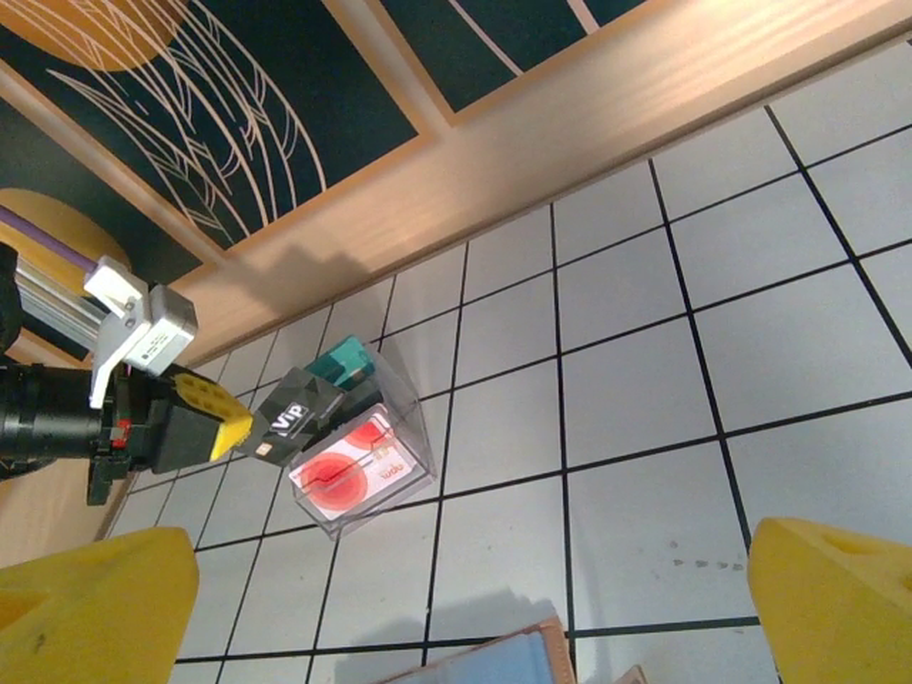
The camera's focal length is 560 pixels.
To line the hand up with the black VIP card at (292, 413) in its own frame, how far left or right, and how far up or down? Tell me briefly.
You'd move 127 millimetres left and 164 millimetres down.
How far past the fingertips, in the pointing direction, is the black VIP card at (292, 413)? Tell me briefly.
293 millimetres forward.
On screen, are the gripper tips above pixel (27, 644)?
Yes.
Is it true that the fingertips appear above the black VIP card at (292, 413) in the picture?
No.
